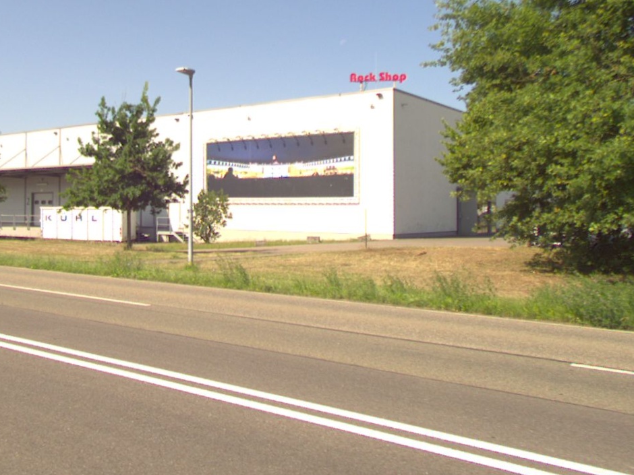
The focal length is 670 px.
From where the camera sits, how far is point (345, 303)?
38.2 feet

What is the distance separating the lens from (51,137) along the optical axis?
55.7 meters

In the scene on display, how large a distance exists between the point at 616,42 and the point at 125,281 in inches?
446

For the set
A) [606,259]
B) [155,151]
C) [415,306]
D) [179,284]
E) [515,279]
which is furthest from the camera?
[155,151]

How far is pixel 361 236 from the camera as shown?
41.2 m

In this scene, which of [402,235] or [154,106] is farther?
[402,235]

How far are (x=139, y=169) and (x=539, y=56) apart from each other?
51.7ft

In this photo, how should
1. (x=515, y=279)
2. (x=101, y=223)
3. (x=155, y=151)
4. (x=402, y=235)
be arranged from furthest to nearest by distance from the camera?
(x=101, y=223) → (x=402, y=235) → (x=155, y=151) → (x=515, y=279)

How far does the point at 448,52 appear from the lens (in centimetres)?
1951

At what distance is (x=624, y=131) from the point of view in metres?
13.8

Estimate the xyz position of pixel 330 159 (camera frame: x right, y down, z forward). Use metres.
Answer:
(0.76, -4.64, 41.97)

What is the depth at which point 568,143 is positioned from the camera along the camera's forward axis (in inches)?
542

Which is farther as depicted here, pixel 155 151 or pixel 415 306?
pixel 155 151

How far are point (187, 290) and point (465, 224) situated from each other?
38.7m

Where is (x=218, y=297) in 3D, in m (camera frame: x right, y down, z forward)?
(-1.76, 1.04, 11.91)

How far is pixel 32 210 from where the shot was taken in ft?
188

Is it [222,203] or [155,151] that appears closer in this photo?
[155,151]

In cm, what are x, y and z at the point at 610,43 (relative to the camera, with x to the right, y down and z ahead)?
(587, -391, 1509)

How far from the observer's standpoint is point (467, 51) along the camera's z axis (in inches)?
769

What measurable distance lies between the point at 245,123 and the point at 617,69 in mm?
32624

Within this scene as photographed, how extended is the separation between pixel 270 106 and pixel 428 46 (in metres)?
25.6

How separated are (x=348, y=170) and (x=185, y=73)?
24.4 m

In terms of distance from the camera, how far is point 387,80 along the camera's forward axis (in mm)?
41329
